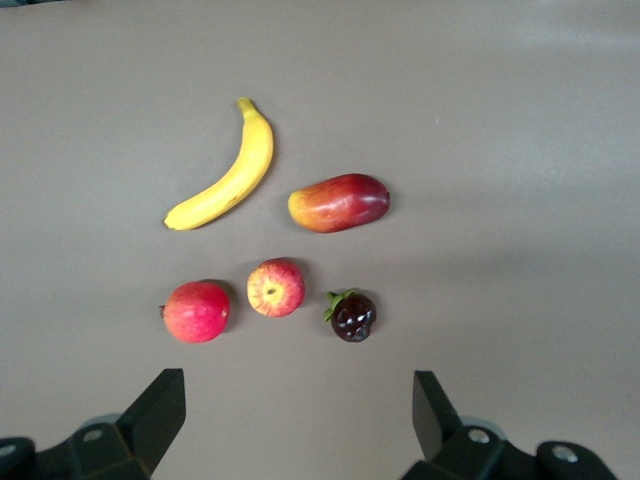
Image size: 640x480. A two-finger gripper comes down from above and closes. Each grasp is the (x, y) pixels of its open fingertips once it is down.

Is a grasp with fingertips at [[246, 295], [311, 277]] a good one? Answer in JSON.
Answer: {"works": true}

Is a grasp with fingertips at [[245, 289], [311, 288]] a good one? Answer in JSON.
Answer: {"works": true}

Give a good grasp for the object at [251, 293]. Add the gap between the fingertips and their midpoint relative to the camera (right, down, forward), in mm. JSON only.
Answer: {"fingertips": [[248, 265], [307, 306]], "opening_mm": 90, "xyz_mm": [-56, 52, 487]}

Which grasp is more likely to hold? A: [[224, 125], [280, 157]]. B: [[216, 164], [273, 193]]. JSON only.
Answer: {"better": "B", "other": "off_balance"}

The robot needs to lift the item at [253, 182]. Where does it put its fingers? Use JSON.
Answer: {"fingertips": [[220, 170], [260, 195]]}

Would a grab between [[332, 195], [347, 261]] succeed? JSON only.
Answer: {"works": false, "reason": "finger_hits_object"}

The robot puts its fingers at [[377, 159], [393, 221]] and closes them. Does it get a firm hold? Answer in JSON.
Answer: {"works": false, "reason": "slips"}

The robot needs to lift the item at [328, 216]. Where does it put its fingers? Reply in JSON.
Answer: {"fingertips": [[329, 170], [348, 236]]}

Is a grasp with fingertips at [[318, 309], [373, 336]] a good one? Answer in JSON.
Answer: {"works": true}

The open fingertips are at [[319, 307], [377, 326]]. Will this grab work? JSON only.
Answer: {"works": true}

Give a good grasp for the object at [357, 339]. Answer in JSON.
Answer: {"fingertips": [[316, 314], [383, 310]]}

